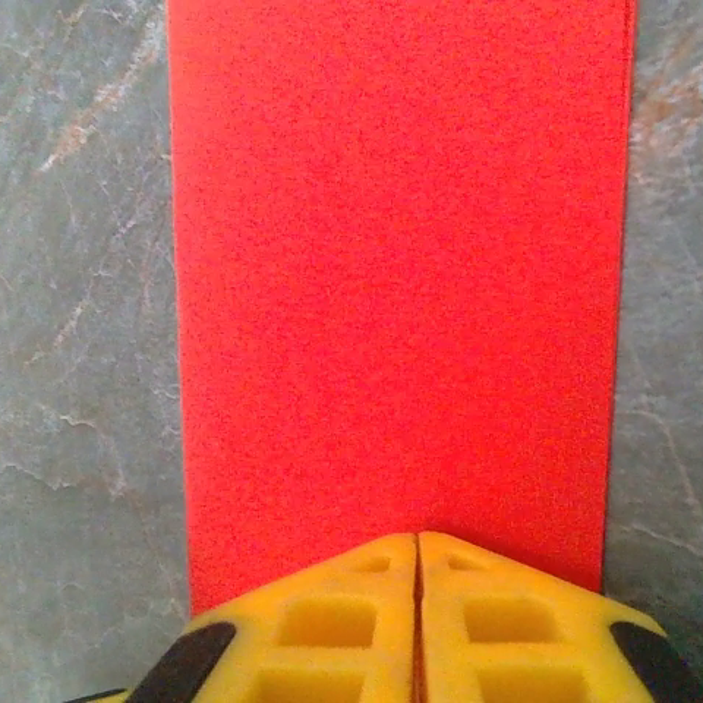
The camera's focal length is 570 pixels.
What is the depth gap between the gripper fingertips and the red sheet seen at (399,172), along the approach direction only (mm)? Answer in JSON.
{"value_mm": 26}
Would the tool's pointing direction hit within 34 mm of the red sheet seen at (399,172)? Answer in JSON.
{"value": false}
